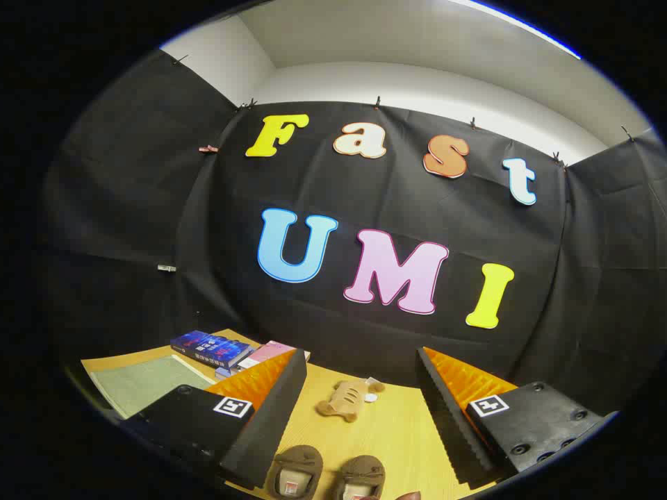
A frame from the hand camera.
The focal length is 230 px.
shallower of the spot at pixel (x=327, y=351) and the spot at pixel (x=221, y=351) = the spot at pixel (x=221, y=351)
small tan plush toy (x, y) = (x=349, y=399)
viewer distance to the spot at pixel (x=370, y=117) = 97.0 centimeters
